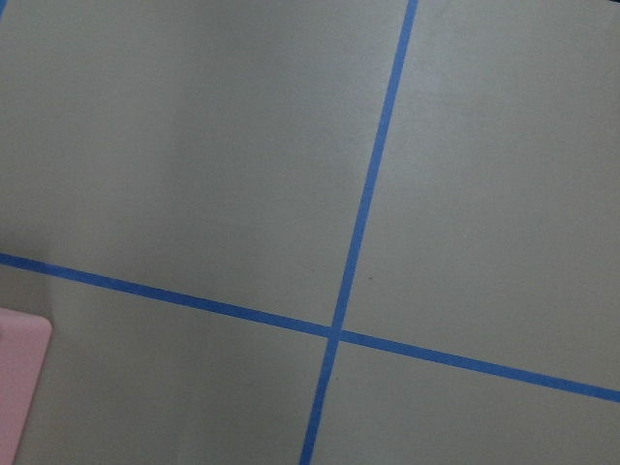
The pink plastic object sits 35 cm from the camera.
